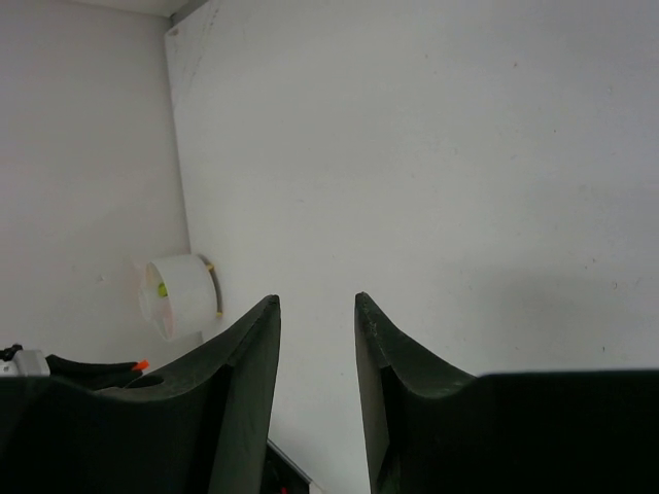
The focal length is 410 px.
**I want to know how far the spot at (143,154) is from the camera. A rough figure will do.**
Approximately 74 cm.

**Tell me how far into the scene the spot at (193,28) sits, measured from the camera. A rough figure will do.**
Its depth is about 63 cm.

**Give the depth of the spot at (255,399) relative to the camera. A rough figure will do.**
Around 10 cm.

